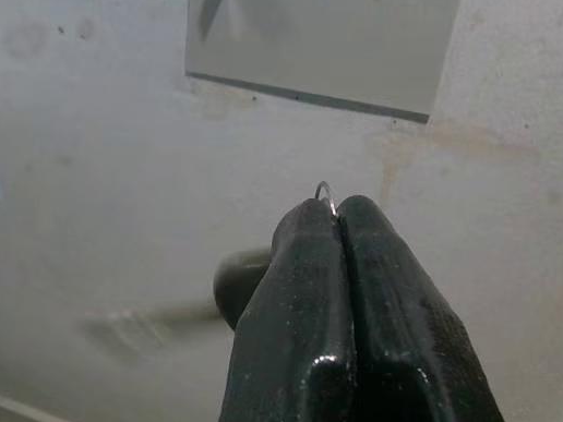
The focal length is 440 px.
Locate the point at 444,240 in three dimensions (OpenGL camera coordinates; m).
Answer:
(0.186, -0.034, -0.504)

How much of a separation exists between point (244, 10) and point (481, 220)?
34.4cm

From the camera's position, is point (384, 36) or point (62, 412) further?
point (62, 412)

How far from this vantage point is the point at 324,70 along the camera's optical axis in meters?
0.467

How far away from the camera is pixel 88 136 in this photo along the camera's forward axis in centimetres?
60.7

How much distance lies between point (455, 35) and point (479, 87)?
5.7 centimetres

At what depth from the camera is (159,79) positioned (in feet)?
1.759

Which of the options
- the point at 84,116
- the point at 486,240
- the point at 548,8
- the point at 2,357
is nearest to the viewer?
the point at 548,8

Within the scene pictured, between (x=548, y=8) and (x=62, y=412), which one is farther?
(x=62, y=412)

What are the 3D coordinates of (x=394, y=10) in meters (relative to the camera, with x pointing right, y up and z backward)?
(0.111, 0.197, -0.424)

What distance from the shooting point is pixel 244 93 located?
19.97 inches

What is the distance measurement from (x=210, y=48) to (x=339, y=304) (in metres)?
0.486

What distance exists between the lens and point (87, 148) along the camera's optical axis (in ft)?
2.020

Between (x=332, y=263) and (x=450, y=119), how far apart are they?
16.87 inches

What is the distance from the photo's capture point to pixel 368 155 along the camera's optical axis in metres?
0.492

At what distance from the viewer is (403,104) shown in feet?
1.504

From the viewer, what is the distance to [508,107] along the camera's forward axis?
43.0 centimetres
